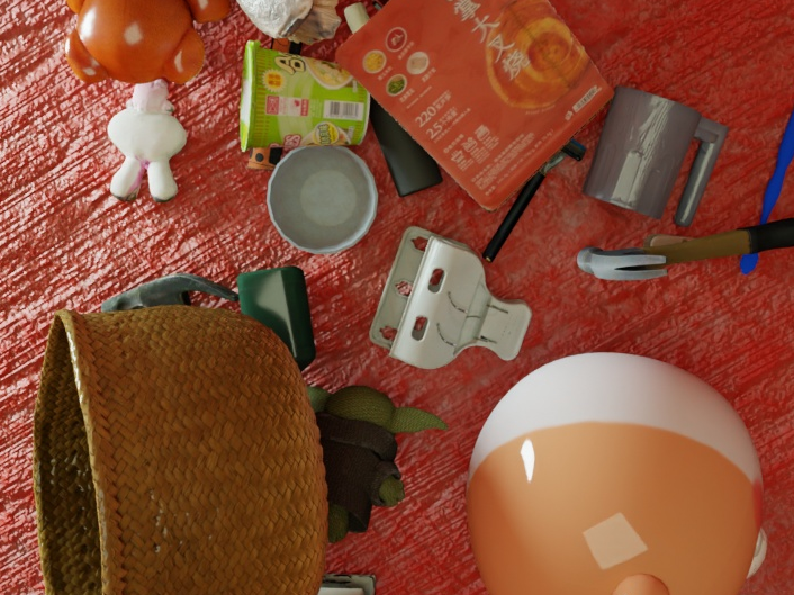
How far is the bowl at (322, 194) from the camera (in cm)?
99.7
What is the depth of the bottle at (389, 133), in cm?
97.9
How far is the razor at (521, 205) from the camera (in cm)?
99.9
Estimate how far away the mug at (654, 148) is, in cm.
96.5
